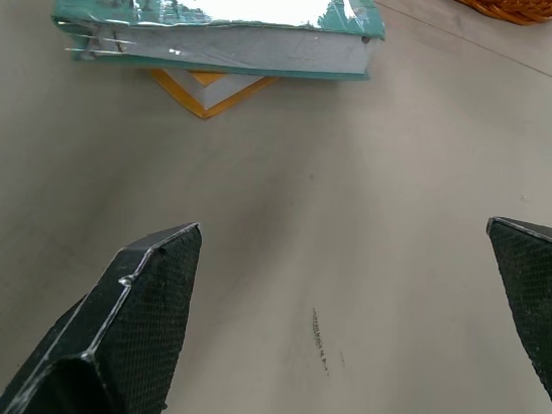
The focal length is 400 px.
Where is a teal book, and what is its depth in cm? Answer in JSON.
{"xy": [218, 4], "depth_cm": 18.9}
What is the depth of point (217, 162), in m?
0.202
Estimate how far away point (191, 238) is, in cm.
9.3
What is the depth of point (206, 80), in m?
0.198
